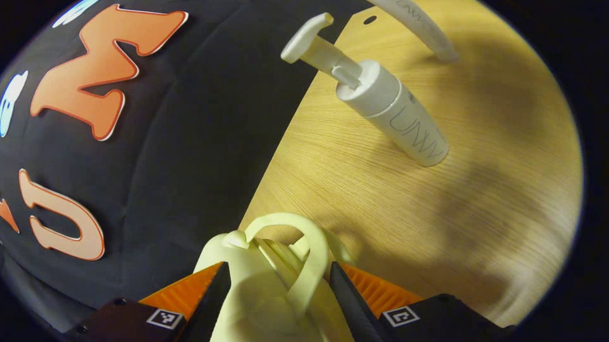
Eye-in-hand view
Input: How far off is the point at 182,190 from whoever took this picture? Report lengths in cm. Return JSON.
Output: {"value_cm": 47.0}
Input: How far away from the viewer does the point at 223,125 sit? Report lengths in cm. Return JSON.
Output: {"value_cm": 47.7}
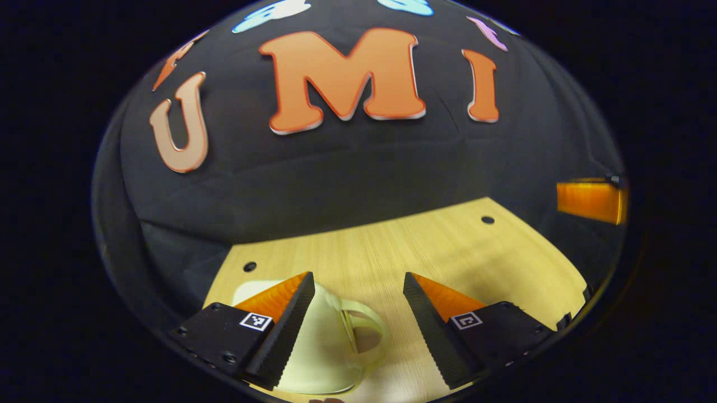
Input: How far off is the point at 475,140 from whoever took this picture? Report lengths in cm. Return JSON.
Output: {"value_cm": 42.2}
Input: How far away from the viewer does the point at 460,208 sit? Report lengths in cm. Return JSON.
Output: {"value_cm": 57.9}
